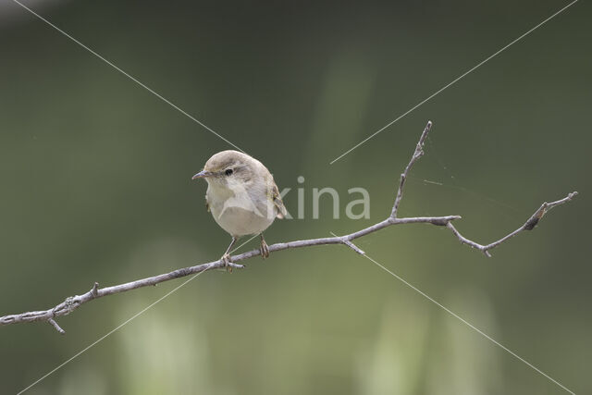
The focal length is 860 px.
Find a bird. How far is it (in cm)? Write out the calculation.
Position in the image: (240, 197)
Opposite edges: (223, 151), (265, 257)
Size in pixels = √((265 − 223)² + (257 − 151)²) = 114 px
Actual size ≈ 6.2 cm
Distance from the camera = focal length × actual size / size in pixels = 860 × 6.2 / 114 = 46.8 cm
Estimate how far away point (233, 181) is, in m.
0.47
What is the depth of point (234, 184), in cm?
46.7
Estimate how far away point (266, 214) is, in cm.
46.3
